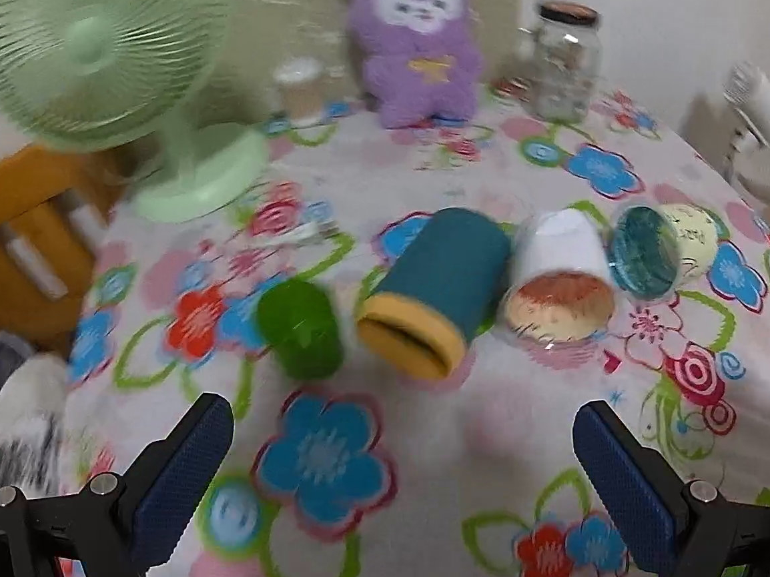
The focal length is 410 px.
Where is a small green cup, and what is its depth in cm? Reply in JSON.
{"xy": [301, 329], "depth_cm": 24.5}
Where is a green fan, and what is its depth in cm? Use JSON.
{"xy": [110, 35], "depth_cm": 19.2}
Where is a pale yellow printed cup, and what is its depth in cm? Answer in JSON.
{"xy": [664, 249], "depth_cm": 24.9}
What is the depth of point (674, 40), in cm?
52.8
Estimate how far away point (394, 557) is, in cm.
18.5
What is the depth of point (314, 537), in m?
0.194
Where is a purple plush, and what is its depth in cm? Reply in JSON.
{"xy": [417, 35], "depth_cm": 37.6}
